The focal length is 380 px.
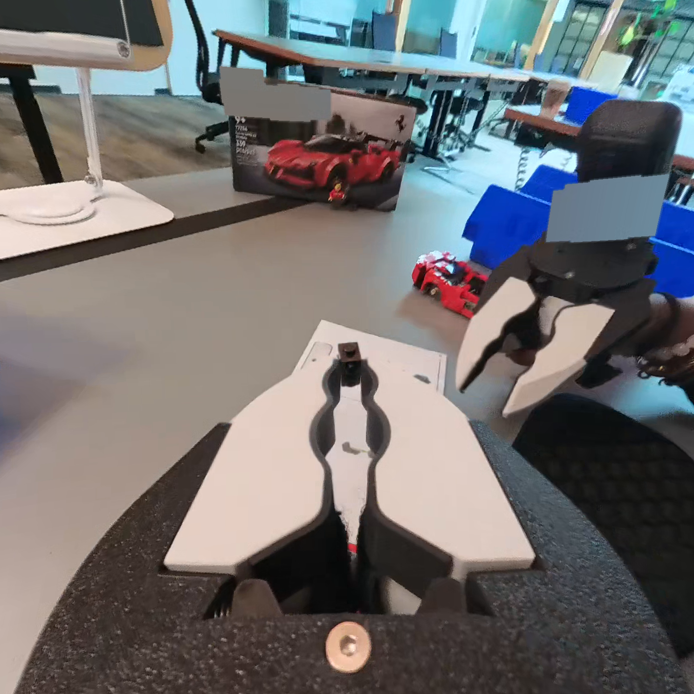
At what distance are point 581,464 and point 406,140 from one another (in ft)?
1.726

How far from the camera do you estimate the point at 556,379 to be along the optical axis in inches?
8.78

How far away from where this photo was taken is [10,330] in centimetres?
30.0

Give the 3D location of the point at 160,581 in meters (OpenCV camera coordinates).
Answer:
(-0.031, 0.039, 0.058)

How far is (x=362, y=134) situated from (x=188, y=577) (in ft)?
2.083

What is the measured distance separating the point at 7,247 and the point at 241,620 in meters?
0.483

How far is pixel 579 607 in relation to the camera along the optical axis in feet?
0.173

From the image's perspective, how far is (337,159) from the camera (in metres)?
0.606

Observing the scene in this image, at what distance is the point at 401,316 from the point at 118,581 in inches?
14.46

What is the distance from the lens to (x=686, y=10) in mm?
5223

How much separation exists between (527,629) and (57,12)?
55.1cm

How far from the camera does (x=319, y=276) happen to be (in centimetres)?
44.7

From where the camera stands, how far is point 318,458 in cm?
8.3

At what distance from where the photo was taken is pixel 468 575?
0.058m

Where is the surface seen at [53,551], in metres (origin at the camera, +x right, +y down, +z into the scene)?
(-0.147, 0.103, 0.180)

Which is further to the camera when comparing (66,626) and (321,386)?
(321,386)

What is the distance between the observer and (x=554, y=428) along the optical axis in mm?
279

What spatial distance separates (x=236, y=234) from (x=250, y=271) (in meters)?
0.096

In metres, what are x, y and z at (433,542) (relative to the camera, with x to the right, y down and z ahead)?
(0.015, 0.035, 0.063)
